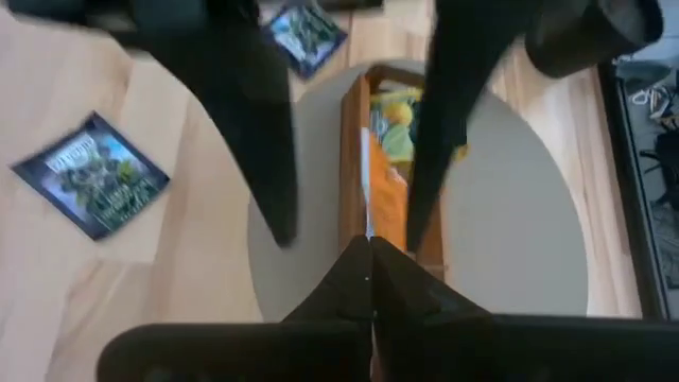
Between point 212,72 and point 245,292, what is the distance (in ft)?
0.669

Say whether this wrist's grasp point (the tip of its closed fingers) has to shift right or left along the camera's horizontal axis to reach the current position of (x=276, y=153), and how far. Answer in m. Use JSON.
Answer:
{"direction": "left", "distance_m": 0.030}

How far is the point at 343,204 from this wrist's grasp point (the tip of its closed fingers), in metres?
0.186

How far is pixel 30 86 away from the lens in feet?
0.814

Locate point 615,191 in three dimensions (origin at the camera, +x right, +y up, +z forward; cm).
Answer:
(36.5, 0.2, 44.4)

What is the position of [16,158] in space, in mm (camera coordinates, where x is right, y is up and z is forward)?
(-220, 24, 234)

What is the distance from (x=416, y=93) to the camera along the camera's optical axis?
11.58 inches

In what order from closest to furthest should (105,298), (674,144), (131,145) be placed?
(105,298) < (131,145) < (674,144)

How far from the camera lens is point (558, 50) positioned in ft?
1.366

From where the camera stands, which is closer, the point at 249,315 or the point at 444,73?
the point at 444,73

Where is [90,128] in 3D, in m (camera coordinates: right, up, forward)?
(-0.181, 0.047, 0.250)

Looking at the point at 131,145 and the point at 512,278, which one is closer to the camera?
the point at 131,145

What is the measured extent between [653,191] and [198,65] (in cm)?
58.3

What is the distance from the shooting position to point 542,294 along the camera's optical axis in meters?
0.358

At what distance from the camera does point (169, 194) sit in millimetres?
261

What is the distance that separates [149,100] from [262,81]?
21.2cm

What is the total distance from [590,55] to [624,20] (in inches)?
1.89

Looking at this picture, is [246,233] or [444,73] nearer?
[444,73]

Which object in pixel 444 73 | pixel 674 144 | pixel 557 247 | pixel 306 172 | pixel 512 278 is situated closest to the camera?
pixel 444 73

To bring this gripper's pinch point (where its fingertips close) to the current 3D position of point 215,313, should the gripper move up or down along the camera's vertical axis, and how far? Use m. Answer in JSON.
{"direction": "down", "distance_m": 0.070}

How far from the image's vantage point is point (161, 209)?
10.12 inches

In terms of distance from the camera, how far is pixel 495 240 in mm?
355

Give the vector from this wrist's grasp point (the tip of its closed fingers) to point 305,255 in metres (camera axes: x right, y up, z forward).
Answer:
(-0.037, -0.033, 0.176)

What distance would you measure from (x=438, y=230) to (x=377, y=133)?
9.6 centimetres

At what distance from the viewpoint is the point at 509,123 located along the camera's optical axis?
407mm

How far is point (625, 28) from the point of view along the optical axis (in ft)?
1.264

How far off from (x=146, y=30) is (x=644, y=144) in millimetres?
617
